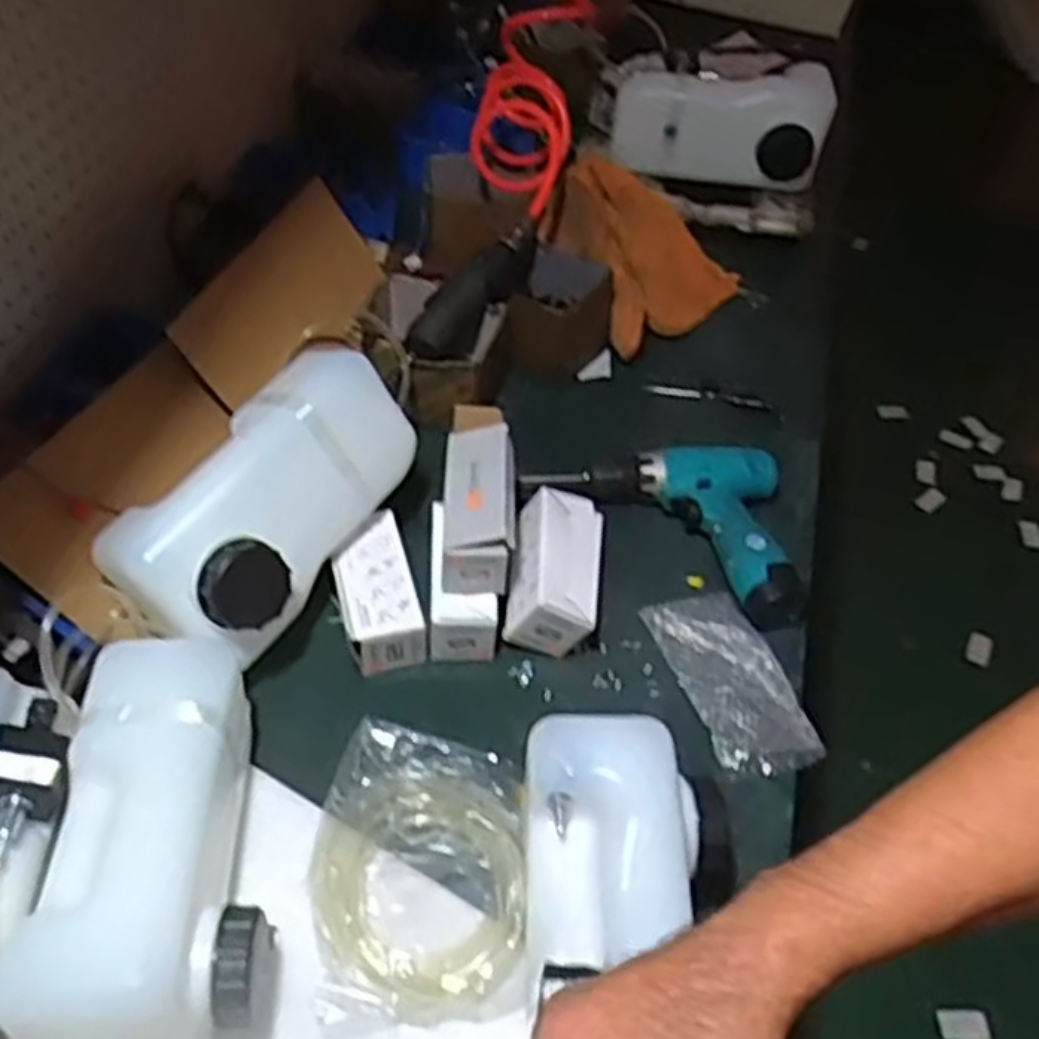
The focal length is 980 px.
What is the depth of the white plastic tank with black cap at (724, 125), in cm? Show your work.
Endpoints: (611, 125), (831, 125)
Actual size ~ 27.4 cm
Apparent size = 831 - 611 = 220 px
Distance = focal length * actual size / apparent size = 980 * 27.4 / 220 = 122.1 cm
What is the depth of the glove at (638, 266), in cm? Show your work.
Endpoints: (570, 164), (699, 325)
Actual size ~ 24.1 cm
Apparent size = sqrt((699 - 570)**2 + (325 - 164)**2) = 206 px
Distance = focal length * actual size / apparent size = 980 * 24.1 / 206 = 114.7 cm
